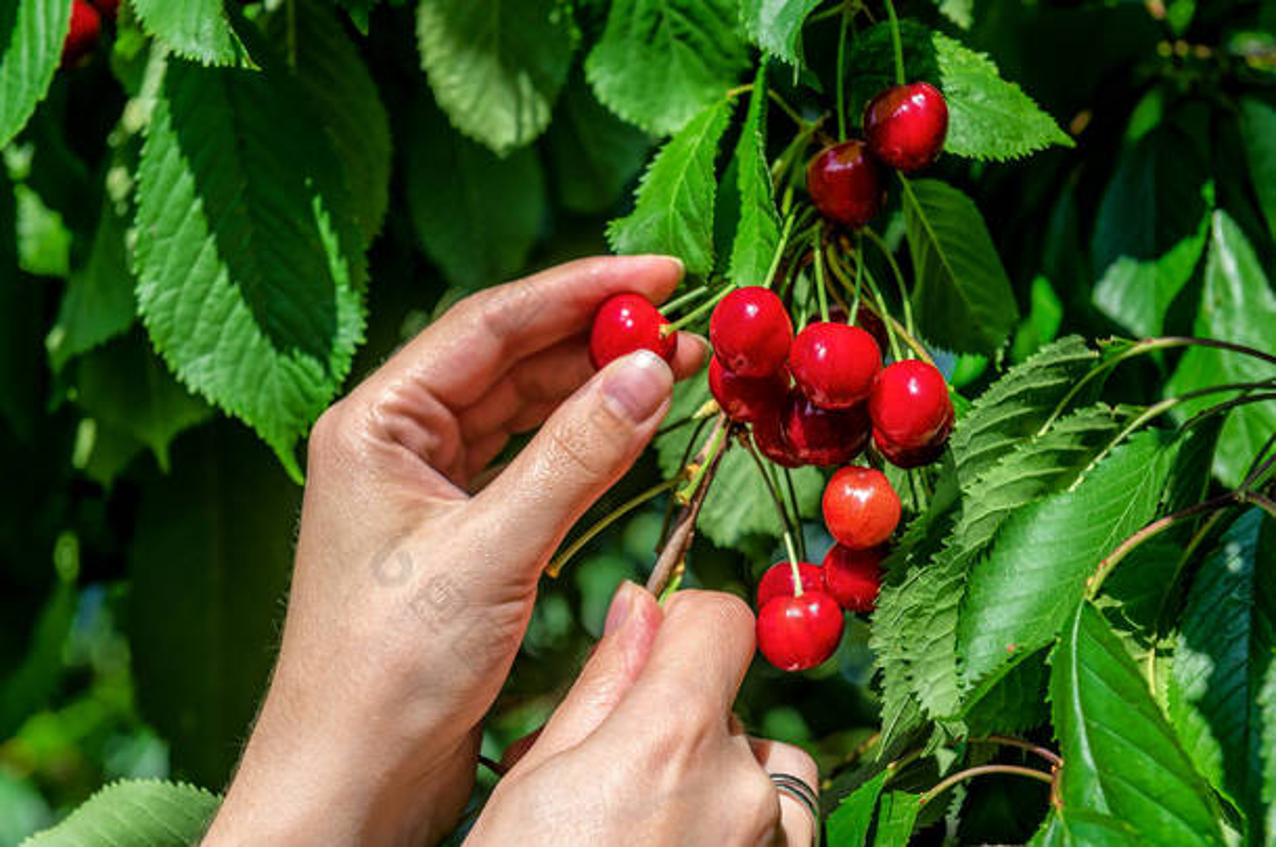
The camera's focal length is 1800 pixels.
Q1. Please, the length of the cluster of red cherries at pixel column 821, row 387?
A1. About 5.4 inches, I think.

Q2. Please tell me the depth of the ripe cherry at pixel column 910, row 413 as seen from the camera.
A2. Depth: 16.1 inches.

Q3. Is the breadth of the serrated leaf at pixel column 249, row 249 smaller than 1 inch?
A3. No.

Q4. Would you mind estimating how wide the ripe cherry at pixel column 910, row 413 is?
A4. 0.8 inches

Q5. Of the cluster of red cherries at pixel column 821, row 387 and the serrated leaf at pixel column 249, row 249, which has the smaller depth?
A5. That would be the cluster of red cherries.

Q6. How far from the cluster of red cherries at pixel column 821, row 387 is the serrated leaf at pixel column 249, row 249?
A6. Best guess: 7.0 inches.

